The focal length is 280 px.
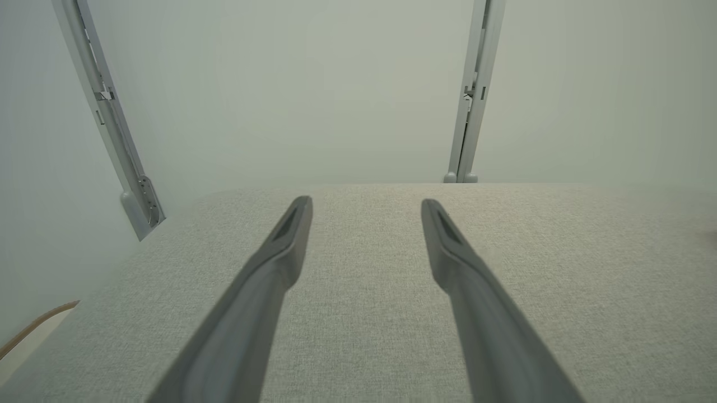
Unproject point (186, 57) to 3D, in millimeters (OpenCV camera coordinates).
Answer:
(-445, -352, 695)

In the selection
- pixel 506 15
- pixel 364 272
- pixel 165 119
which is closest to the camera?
pixel 364 272

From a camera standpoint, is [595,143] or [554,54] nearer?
[554,54]

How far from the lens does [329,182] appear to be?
88.0cm

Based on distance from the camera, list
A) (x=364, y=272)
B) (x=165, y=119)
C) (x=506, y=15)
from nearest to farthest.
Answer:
(x=364, y=272), (x=506, y=15), (x=165, y=119)

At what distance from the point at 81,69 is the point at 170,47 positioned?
0.723 ft

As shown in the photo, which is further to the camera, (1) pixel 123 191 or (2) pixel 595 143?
(2) pixel 595 143

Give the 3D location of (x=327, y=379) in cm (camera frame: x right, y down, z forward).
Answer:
(-2.3, 14.6, 20.9)

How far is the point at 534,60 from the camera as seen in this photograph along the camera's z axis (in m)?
0.714

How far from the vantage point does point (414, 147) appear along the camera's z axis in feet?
2.728

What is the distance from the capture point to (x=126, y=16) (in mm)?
642

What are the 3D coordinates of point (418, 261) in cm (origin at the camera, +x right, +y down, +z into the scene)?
(6.9, 7.9, 31.3)

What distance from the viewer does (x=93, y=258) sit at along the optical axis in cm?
63.5

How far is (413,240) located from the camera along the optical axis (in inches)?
13.61

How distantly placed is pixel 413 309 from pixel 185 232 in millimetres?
333

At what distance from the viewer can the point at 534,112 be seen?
779 mm

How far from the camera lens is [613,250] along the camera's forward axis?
325mm

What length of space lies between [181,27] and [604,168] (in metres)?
1.298

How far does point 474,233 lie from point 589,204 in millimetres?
239

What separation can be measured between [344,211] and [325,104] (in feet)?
1.487

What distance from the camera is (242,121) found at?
781 mm

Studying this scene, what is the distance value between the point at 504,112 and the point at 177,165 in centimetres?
99.8

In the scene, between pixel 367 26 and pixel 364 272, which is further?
pixel 367 26
